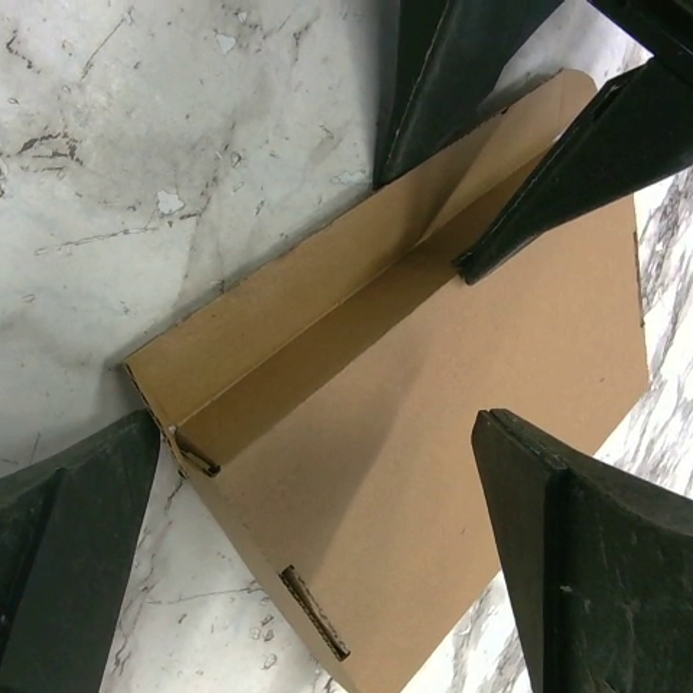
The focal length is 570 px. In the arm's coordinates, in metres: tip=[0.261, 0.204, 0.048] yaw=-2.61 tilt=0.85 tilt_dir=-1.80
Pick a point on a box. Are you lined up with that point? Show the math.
Box: at (315, 400)
Spot straight below the gripper: (308, 414)
Gap right in the image ≈ 0.002 m
Gap up in the image ≈ 0.003 m
Image right, in the arm's axes = (cos(yaw), sin(yaw)) = (cos(-2.61), sin(-2.61)) = (-0.862, -0.507)
Image up, in the arm's axes = (-sin(yaw), cos(yaw)) = (0.507, -0.862)
Move = gap right * image right + gap up * image up = 0.002 * (-0.862, -0.507) + 0.003 * (0.507, -0.862) = (0.000, -0.004) m
Target = tip + move = (0.261, 0.204) + (0.000, -0.004) = (0.261, 0.200) m
Distance to move = sqrt(0.000^2 + (-0.004)^2) = 0.004 m
Lined up (within 0.02 m)? 0.004 < 0.02, so yes
